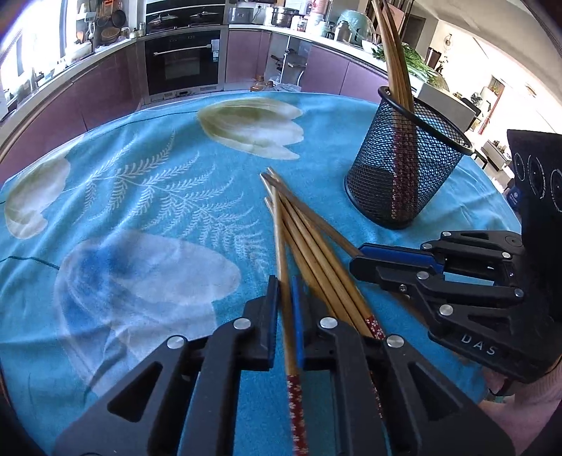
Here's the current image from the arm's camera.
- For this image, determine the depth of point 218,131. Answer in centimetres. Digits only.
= 21.0
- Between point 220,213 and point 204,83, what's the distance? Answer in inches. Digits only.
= 91.6
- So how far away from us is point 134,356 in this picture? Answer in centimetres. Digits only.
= 8.4
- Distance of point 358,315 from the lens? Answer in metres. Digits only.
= 0.119
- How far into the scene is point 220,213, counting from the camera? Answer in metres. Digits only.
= 0.153
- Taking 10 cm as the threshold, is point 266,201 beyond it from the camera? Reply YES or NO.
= YES
